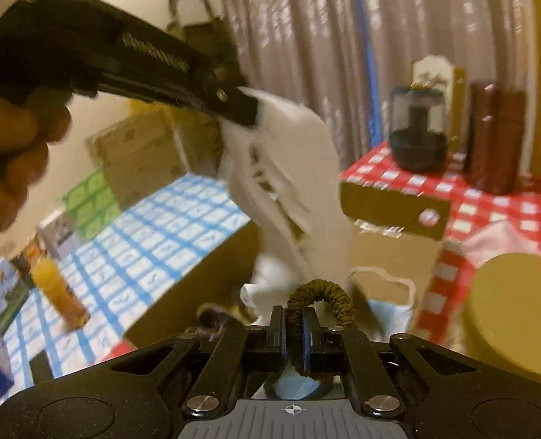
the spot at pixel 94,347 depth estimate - 66.0 cm.
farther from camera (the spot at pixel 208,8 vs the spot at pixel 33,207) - The spot at pixel 208,8.
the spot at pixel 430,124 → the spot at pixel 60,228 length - 138.2 cm.
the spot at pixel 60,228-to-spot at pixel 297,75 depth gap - 63.5 cm.
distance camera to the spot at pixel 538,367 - 8.3 cm.
